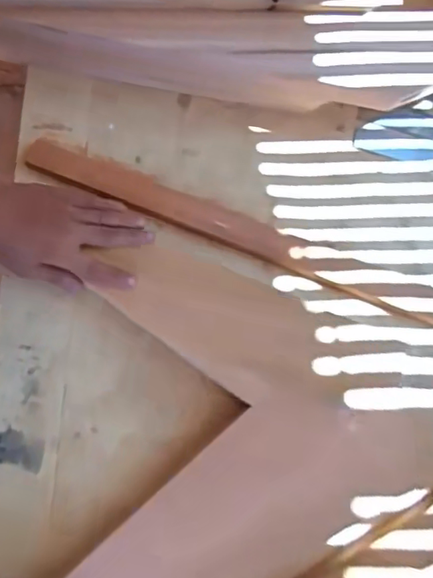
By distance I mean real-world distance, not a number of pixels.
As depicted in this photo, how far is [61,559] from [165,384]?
0.162 meters

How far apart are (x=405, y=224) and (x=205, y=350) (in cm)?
26.8

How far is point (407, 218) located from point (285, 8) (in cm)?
27.3

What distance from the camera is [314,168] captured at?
613 millimetres

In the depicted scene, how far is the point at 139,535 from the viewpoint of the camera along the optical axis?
1.614 feet

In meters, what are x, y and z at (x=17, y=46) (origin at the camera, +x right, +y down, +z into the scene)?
(-0.235, -0.285, 0.522)

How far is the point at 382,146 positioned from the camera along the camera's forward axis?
629 mm

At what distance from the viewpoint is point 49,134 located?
56.4cm

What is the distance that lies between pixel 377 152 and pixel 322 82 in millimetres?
134

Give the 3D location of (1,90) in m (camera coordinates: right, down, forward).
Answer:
(-0.649, -0.590, 1.358)

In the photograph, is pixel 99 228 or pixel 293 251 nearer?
pixel 99 228

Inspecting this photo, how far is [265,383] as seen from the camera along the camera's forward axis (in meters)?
0.544

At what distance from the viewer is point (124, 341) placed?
543 millimetres

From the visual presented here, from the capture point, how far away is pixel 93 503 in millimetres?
521

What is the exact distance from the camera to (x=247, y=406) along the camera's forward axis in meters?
0.536

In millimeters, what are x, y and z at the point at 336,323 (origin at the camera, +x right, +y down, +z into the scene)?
(110, 21, 555)

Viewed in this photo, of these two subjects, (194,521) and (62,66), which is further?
(62,66)

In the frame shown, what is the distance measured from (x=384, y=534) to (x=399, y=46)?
45.7 centimetres

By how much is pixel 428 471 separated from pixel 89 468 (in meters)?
0.305

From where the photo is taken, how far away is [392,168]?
0.627m

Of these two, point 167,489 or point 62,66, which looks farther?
point 62,66
